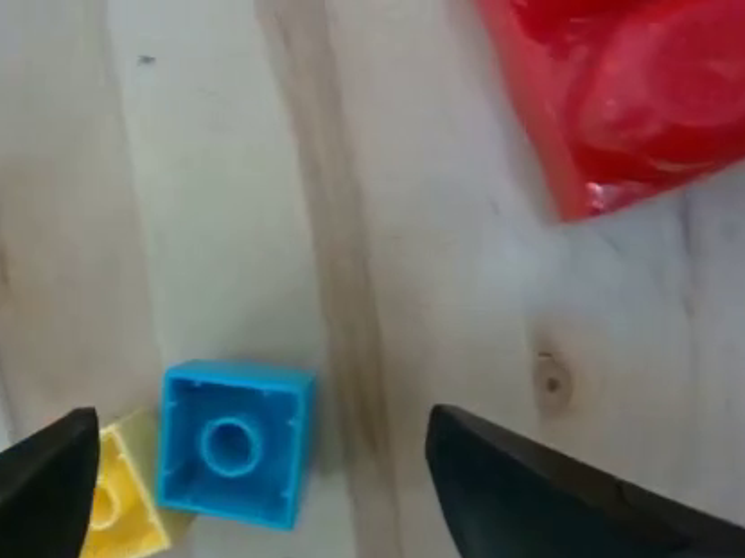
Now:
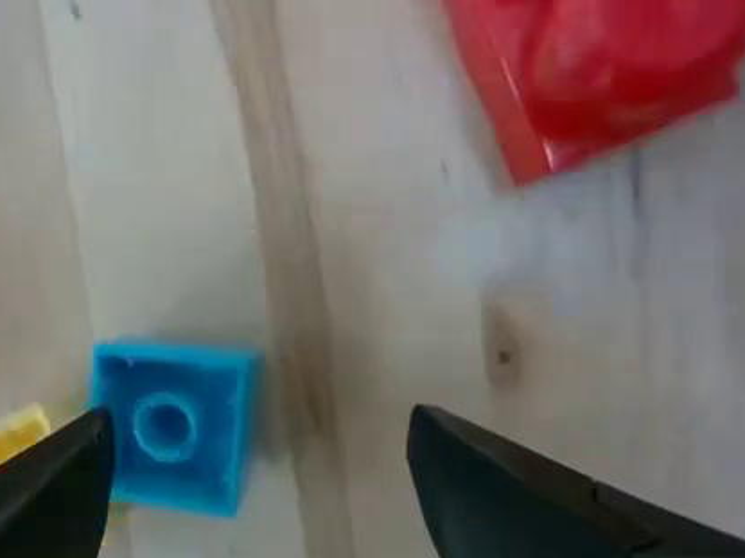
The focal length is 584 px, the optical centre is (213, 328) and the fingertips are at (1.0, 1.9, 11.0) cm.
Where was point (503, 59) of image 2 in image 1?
[551, 109]
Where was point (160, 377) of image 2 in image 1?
[225, 399]
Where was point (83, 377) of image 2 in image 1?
[153, 397]
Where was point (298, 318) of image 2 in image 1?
[352, 341]
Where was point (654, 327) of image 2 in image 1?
[707, 359]
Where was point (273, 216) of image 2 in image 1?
[328, 246]
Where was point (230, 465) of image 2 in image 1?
[290, 481]
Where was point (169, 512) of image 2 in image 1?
[231, 523]
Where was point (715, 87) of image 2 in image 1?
out of view
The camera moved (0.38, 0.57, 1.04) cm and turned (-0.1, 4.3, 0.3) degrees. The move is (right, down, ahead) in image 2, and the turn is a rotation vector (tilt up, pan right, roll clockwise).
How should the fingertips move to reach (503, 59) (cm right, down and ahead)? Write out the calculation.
Match in image 1: (551, 109)
Lens distortion: small
Corrected for the turn = (551, 109) rotated by (0.1, -4.3, -0.3) degrees = (494, 115)
Disparity in y = 115 − 59 = 56 px
Pixels from centre = 115 − 328 = -213 px
Depth = (focal length × move down − pixels from centre × move ahead) / disparity = (584 × 0.57 − (-213) × 1.04) / 56 = (332.88 − (-221.52)) / 56 = 554.4 / 56 = 9.9 cm
Right of the camera = (x − centre x) × depth / focal length = (503 − 213) × 9.9 / 584 = 4.9 cm
Down from the camera = (y − centre y) × depth / focal length = (59 − 328) × 9.9 / 584 = -4.6 cm
From the fingertips = (right, down, depth) − fingertips = (4.9, -4.6, 9.9) − (1.0, 1.9, 11.0) = (3.9, -6.5, -1.1) cm
Between the fingers? no
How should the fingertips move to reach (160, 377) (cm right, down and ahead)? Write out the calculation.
Match in image 1: (225, 399)
Lens distortion: small
Corrected for the turn = (225, 399) rotated by (0.1, -4.3, -0.3) degrees = (182, 398)
Disparity in x = 182 − 160 = 22 px
Pixels from centre = 182 − 213 = -31 px
Depth = (focal length × move right − pixels from centre × move ahead) / disparity = (584 × 0.38 − (-31) × 1.04) / 22 = (221.92 − (-32.24)) / 22 = 254.16 / 22 = 11.6 cm
Right of the camera = (x − centre x) × depth / focal length = (160 − 213) × 11.6 / 584 = -1.1 cm
Down from the camera = (y − centre y) × depth / focal length = (377 − 328) × 11.6 / 584 = 1.0 cm
From the fingertips = (right, down, depth) − fingertips = (-1.1, 1.0, 11.6) − (1.0, 1.9, 11.0) = (-2.1, -0.9, 0.6) cm
Between the fingers? maybe
